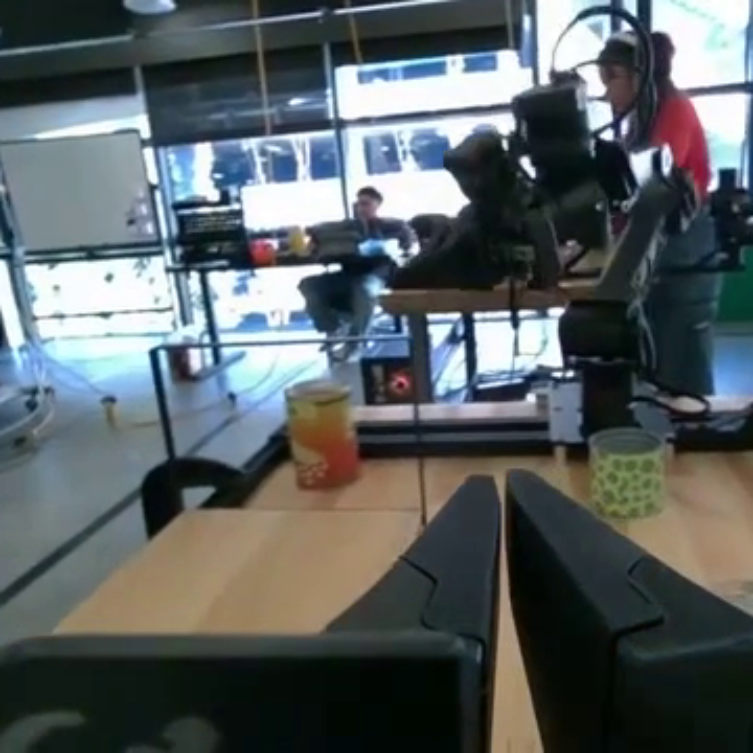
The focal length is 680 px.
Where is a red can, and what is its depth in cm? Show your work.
Pixel: (323, 429)
Endpoints: (315, 382), (330, 487)
Apparent size = sqrt((330 - 315)^2 + (487 - 382)^2) = 106 px
True size: about 10.6 cm
Depth = focal length * true size / apparent size = 680 * 10.6 / 106 = 68.0 cm
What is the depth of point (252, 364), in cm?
388.3
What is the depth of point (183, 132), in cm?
429.7
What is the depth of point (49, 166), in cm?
371.9
